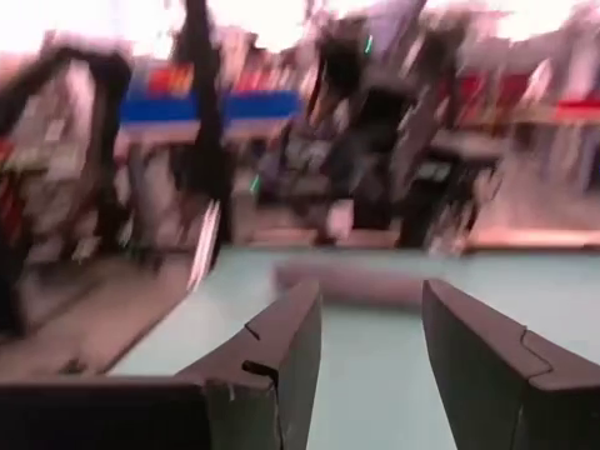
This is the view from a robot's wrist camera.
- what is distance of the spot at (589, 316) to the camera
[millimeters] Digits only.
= 556
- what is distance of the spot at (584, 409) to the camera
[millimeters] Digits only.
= 44
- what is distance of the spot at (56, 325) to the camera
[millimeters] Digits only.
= 2099
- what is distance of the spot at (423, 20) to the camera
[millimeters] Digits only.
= 588
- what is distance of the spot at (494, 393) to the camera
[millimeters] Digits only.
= 65
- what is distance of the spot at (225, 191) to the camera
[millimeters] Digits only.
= 923
